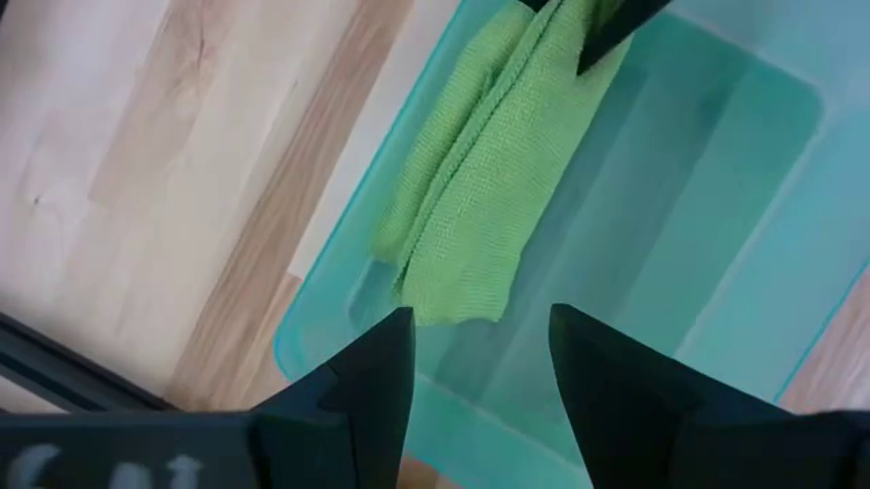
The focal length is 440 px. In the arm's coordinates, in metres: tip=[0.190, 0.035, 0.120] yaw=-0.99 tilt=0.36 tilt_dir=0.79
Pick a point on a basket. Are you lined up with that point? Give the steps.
Basket: at (707, 177)
Where the gripper would land: (477, 292)
Offset right in the picture ≈ 0.121 m
Offset up in the picture ≈ 0.057 m
Picture right, in the arm's axes = (cos(yaw), sin(yaw)) = (cos(-0.99), sin(-0.99)) = (0.549, -0.836)
Picture up, in the arm's axes = (-sin(yaw), cos(yaw)) = (0.836, 0.549)
Move = offset right × picture right + offset up × picture up = 0.121 × (0.549, -0.836) + 0.057 × (0.836, 0.549) = (0.114, -0.070) m
New position = tip + move = (0.190, 0.035) + (0.114, -0.070) = (0.304, -0.035) m
Length of the move = √(0.114² + (-0.070)²) = 0.134 m
Lined up (within 0.02 m)? 0.134 ≥ 0.02, so no
